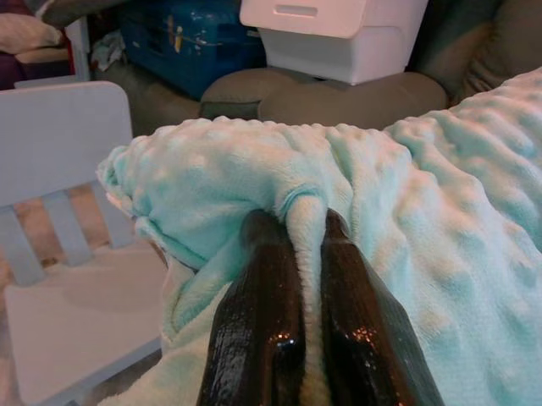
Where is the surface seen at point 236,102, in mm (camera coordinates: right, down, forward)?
(-95, -252, 864)

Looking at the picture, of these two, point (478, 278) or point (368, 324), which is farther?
point (478, 278)

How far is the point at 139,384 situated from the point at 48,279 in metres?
0.818

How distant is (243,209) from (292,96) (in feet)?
2.483

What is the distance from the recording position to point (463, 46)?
96.7 cm

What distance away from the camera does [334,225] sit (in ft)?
0.276

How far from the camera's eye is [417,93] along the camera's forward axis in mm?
946

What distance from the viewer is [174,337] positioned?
4.06 inches

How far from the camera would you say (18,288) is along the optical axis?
0.729 m

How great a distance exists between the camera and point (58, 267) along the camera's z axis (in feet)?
2.543

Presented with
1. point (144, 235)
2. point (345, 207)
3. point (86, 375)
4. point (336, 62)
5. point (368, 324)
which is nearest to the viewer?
point (368, 324)

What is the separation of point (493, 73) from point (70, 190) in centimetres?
104.0

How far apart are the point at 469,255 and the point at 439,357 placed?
38mm

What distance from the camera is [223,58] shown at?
971 millimetres

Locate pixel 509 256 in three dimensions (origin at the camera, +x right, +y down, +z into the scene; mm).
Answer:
(80, 18, 116)

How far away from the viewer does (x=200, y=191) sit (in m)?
0.115

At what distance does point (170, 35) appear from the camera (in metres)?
1.027

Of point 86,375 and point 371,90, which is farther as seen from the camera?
point 371,90

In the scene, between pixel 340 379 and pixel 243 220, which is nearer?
pixel 340 379

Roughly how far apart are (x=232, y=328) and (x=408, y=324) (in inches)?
1.32

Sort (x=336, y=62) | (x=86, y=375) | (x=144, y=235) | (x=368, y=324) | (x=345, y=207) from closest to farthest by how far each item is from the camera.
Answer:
(x=368, y=324) < (x=345, y=207) < (x=144, y=235) < (x=86, y=375) < (x=336, y=62)

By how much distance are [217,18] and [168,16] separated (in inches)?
7.17

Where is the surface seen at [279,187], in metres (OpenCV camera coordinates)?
(0.001, -0.004, 0.092)
